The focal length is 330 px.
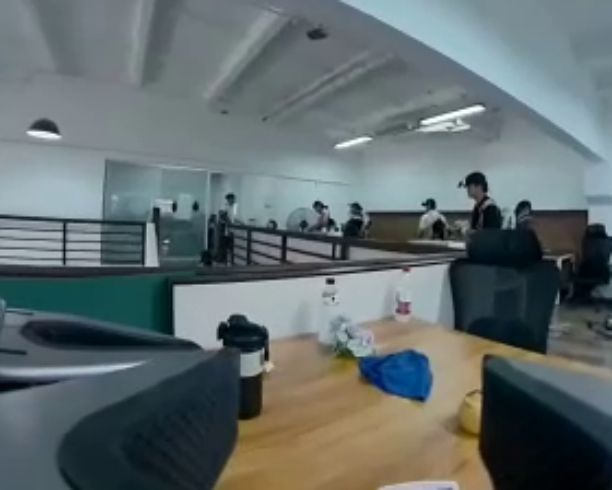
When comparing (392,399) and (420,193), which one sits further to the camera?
(420,193)

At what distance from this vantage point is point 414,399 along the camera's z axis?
73.2 cm

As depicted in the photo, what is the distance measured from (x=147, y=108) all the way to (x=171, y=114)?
0.42 m

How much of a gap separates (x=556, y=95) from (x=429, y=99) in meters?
2.42

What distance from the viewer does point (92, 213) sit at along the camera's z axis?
5.20m

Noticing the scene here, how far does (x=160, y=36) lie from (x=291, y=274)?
4.33 meters

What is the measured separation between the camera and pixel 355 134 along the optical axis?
519.6 cm

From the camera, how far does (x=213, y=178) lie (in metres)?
5.52

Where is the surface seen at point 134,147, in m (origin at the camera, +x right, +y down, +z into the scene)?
(-2.883, -1.533, 5.108)

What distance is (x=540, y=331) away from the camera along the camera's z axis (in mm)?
1199

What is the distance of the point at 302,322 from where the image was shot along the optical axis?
1.16 meters

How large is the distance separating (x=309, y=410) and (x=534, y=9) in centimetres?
357.3

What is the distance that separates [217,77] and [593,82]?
18.426 ft

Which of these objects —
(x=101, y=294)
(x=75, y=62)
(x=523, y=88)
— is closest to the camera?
(x=101, y=294)

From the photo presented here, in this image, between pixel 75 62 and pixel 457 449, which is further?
pixel 75 62

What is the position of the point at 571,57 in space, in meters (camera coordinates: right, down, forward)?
(2.934, -2.030, 2.588)

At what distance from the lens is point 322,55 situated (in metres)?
3.98

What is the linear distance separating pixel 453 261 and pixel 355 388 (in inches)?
38.69

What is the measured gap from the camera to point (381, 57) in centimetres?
369.9

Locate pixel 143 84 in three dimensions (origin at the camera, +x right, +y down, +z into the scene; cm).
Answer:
(-286.4, -264.6, 504.1)

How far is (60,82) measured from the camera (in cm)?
441.2

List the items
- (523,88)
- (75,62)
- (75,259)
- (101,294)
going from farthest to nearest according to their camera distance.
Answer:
(75,259) → (75,62) → (523,88) → (101,294)

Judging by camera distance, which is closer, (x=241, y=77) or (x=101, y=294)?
(x=101, y=294)
